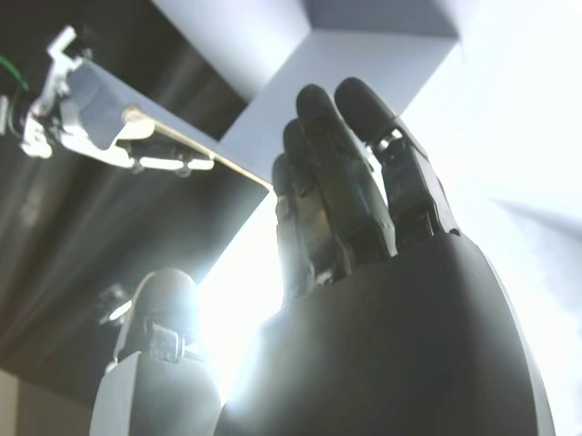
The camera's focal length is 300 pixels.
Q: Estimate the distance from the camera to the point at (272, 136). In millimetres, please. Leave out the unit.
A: 292
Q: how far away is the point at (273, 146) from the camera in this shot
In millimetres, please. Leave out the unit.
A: 283
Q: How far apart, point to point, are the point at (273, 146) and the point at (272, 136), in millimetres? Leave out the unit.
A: 15
